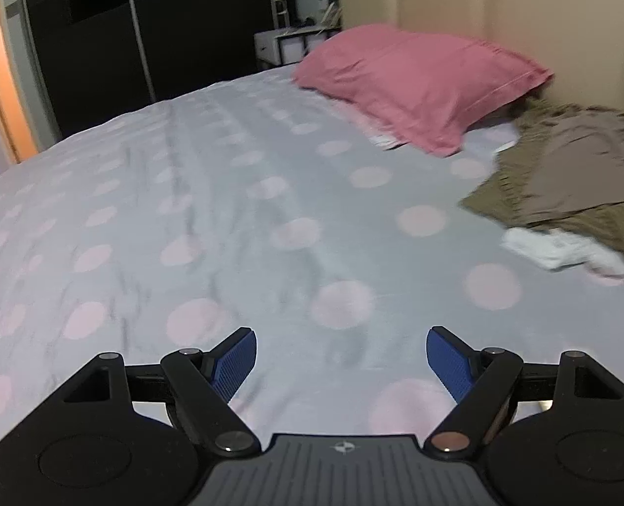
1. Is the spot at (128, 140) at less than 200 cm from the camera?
Yep
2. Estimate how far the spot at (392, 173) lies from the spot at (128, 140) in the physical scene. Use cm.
85.6 cm
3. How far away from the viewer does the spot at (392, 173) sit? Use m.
0.617 m
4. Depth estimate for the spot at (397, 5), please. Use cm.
113.5 cm
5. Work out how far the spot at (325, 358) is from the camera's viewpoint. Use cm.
35.0 cm
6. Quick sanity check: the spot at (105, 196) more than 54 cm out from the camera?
Yep
